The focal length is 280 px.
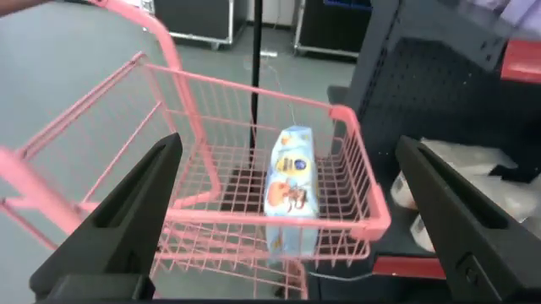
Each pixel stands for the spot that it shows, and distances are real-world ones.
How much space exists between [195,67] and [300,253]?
2024mm

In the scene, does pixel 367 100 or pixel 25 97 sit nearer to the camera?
pixel 367 100

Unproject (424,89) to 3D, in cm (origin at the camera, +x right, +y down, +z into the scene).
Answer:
(34.9, -15.2, 63.0)

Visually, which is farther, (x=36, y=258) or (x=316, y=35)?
(x=316, y=35)

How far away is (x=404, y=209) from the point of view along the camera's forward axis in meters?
0.643

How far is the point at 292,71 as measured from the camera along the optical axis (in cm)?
217.5

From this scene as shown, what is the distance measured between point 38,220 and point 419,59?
4.368 feet

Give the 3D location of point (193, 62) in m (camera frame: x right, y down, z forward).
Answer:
(-0.598, -0.748, 2.218)

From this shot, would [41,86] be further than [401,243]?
Yes

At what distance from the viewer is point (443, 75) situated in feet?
2.004

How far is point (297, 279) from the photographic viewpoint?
0.888 metres

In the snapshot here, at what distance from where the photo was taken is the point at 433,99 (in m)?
0.645

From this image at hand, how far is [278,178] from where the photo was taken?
41.7 cm

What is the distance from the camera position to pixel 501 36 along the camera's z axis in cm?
30.2

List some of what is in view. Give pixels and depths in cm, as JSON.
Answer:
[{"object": "cart", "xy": [355, 138], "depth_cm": 51.3}]

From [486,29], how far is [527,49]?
0.164 ft

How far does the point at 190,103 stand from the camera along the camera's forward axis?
2.073 ft

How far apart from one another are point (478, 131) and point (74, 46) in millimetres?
2558
